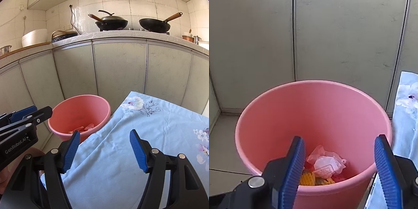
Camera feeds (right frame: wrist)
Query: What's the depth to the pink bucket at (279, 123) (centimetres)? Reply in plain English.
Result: It's 40.6 centimeters away.
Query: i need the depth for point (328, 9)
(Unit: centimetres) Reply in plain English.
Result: 67.6 centimeters from the camera.
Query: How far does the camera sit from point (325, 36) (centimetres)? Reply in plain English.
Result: Estimated at 73.7 centimeters.
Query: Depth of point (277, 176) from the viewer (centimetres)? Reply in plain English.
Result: 8.9 centimeters, roughly.
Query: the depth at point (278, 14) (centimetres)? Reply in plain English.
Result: Its depth is about 69.3 centimeters.
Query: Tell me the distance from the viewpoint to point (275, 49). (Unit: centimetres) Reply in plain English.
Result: Approximately 77.9 centimeters.
